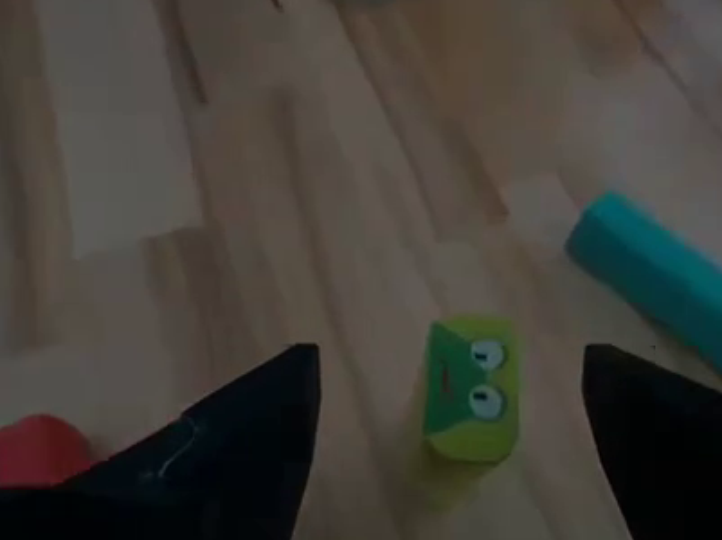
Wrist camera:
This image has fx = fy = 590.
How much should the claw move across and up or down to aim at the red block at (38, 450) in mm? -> 97 mm to the left, 34 mm down
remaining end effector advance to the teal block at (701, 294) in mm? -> 53 mm
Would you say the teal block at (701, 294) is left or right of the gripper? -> Right
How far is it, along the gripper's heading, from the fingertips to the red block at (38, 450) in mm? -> 19 mm
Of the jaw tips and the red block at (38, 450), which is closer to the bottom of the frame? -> The red block at (38, 450)
